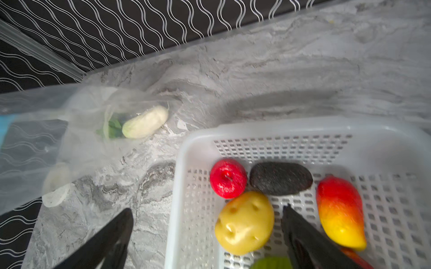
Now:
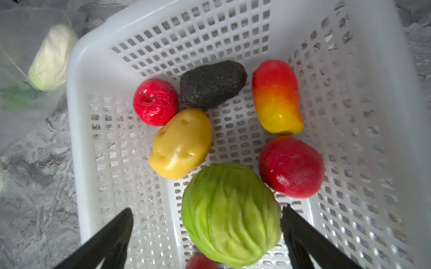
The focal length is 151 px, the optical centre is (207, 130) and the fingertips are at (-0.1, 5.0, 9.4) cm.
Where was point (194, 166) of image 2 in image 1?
[255, 249]
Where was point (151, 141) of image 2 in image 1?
[209, 202]
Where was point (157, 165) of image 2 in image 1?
[223, 237]
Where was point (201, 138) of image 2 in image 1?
[267, 226]
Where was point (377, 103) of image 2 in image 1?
out of view
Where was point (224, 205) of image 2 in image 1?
out of view
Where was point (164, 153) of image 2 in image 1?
[234, 230]
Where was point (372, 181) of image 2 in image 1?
out of view
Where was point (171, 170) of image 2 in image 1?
[235, 246]
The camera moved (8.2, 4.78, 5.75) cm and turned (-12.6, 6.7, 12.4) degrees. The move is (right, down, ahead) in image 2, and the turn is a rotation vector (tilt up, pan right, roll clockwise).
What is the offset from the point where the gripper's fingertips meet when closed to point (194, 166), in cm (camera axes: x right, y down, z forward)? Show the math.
In image 1: (255, 249)
Lens distortion: small
Corrected for the turn = (255, 249) rotated by (12.6, -6.7, -12.4) degrees = (249, 191)
Parallax in x = 249 - 194 = 55 px
Pixels from centre = 249 - 207 = 42 px
Depth = (focal length · move right - pixels from centre · move ahead) / parallax = (151 · 8.2 - 42 · 5.75) / 55 = (1238.2 - 241.5) / 55 = 996.7 / 55 = 18.1 cm
Right of the camera ≈ -1.6 cm
Down from the camera ≈ 4.1 cm
From the fingertips = (right, down, depth) - fingertips = (-1.6, 4.1, 18.1) - (-0.1, 5.0, 9.4) = (-1.5, -0.9, 8.7) cm
Between the fingers? no
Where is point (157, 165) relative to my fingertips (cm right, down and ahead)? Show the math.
In image 1: (223, 237)
Lens distortion: small
Corrected for the turn = (223, 237) rotated by (12.6, -6.7, -12.4) degrees = (221, 189)
Parallax in x = 221 - 157 = 64 px
Pixels from centre = 221 - 207 = 14 px
Depth = (focal length · move right - pixels from centre · move ahead) / parallax = (151 · 8.2 - 14 · 5.75) / 64 = (1238.2 - 80.5) / 64 = 1157.7 / 64 = 18.1 cm
Right of the camera ≈ -6.1 cm
Down from the camera ≈ 3.9 cm
From the fingertips = (right, down, depth) - fingertips = (-6.1, 3.9, 18.1) - (-0.1, 5.0, 9.4) = (-6.0, -1.1, 8.7) cm
Between the fingers? no
